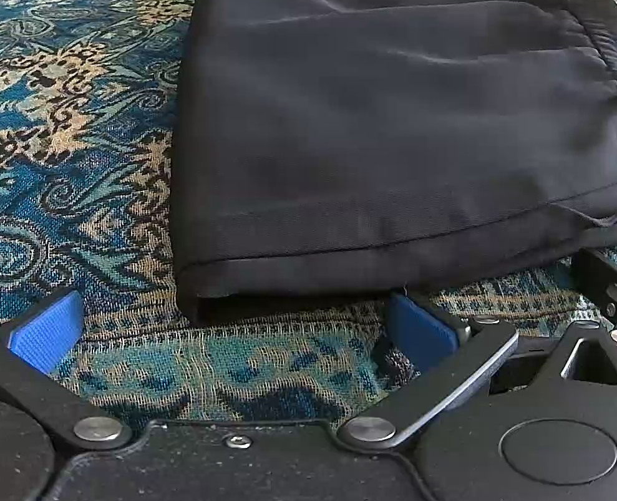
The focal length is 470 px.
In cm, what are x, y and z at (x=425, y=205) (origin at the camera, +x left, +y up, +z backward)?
(-4.1, 1.5, -15.9)

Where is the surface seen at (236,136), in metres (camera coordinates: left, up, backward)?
(0.027, 0.043, -0.171)

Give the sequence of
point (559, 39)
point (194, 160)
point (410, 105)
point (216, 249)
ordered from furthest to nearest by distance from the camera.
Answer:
point (559, 39)
point (410, 105)
point (194, 160)
point (216, 249)

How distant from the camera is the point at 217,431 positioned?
64 millimetres

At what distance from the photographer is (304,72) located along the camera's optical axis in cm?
19.9

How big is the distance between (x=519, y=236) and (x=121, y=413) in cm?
15.1

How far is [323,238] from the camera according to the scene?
0.489 feet

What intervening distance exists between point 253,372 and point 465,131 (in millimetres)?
130

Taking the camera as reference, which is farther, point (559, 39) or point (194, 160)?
point (559, 39)

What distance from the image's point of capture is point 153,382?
14.3 centimetres

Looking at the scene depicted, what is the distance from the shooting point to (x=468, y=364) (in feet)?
0.28

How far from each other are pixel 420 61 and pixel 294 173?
0.356ft

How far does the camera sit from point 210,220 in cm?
14.8

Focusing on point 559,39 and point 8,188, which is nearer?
point 8,188

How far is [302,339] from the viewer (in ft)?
0.51

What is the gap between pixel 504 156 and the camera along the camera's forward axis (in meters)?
0.18

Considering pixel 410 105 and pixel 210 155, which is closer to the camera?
pixel 210 155

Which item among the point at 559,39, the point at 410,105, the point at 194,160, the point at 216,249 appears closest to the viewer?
the point at 216,249

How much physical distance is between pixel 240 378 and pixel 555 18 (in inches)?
11.59

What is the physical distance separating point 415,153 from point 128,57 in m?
0.17

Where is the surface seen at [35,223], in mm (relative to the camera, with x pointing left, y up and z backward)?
(109, 8, -164)

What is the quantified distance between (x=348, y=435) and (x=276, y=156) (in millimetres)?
121

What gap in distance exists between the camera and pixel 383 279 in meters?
0.15
